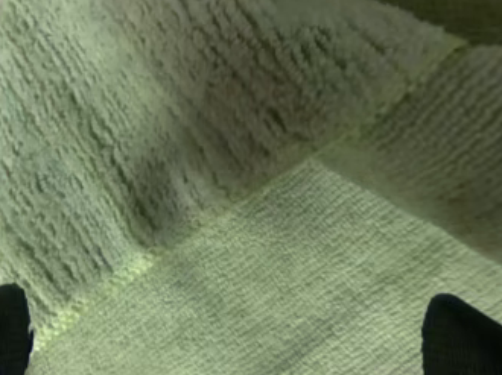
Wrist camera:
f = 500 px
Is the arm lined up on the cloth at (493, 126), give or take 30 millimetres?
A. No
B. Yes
A
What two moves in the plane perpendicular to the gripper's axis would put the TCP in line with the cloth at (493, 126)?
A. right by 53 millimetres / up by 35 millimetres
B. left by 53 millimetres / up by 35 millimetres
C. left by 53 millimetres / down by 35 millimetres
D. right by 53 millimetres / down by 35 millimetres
A
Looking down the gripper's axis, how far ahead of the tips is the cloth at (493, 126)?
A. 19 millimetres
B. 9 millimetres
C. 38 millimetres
A
